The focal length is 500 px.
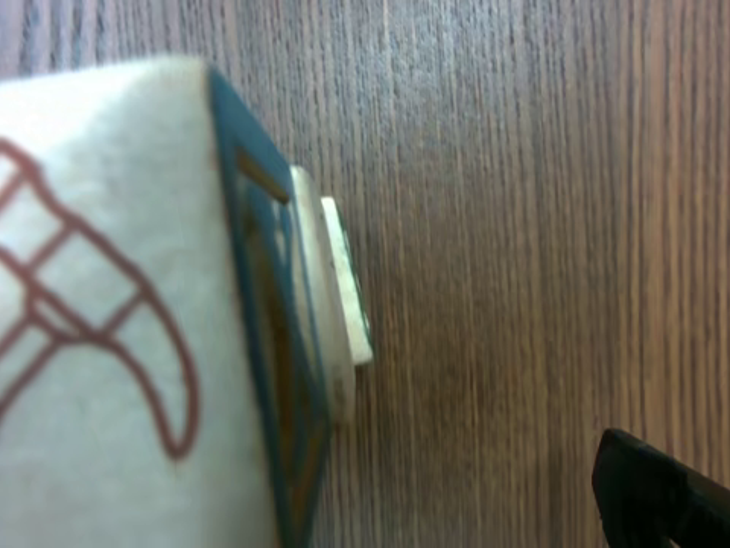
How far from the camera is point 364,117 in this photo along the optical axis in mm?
115

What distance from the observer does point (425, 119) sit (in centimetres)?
11.5

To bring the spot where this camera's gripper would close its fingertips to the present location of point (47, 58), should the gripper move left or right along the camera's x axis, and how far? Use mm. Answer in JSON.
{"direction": "left", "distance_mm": 74}

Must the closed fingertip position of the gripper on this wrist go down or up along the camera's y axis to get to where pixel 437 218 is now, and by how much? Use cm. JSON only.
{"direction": "up", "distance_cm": 4.8}

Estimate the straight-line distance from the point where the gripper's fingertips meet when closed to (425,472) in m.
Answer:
0.030

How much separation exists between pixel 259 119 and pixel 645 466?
0.103 m

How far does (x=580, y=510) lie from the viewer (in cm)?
11.8

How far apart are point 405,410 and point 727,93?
0.351 feet

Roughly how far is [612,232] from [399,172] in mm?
52

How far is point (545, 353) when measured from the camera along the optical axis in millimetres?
117

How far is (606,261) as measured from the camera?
0.382 ft

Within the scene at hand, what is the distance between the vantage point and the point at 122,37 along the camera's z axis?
114 mm

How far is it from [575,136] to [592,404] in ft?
0.209

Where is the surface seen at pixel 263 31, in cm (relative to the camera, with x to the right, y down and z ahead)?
(-2.4, -5.7, 11.4)

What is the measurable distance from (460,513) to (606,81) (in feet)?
0.356

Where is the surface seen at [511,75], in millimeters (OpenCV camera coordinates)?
(34, -47, 115)

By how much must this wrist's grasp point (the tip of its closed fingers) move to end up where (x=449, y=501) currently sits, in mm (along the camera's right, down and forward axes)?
(20, 20, 23)

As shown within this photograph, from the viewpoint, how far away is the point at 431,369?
11.7 centimetres

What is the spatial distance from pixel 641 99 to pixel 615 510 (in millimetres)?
90

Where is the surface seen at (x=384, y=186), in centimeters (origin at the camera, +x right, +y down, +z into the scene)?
(0.4, -2.1, 11.6)

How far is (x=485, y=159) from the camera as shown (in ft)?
0.379

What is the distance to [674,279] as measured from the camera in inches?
4.60
